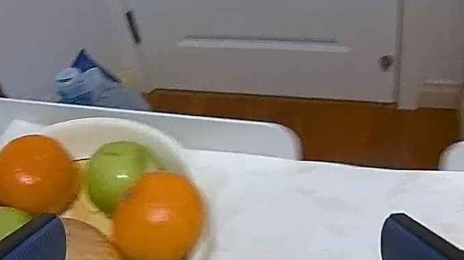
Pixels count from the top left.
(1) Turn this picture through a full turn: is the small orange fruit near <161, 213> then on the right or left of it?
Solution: left
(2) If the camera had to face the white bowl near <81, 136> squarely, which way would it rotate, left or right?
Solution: left
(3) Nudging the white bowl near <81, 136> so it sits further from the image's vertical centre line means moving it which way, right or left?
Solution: left
